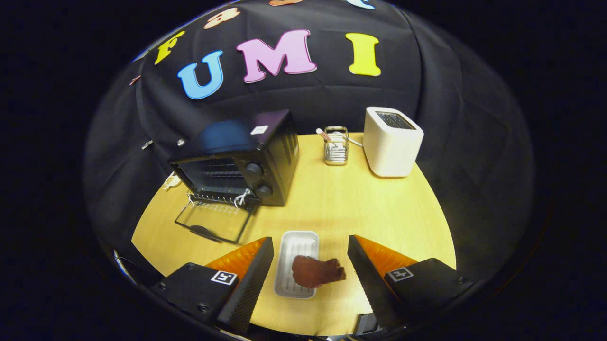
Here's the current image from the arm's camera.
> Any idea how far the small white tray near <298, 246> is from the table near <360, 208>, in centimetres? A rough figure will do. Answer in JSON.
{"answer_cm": 17}
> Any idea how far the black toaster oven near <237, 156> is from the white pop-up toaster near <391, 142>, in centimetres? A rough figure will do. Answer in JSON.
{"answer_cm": 33}
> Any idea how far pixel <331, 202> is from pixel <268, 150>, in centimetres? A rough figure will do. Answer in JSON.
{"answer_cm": 20}
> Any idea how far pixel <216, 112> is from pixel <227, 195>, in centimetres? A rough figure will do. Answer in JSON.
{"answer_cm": 61}
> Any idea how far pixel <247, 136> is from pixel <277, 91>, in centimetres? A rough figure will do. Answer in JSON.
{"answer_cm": 49}
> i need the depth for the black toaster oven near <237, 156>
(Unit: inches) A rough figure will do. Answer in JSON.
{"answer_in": 11}
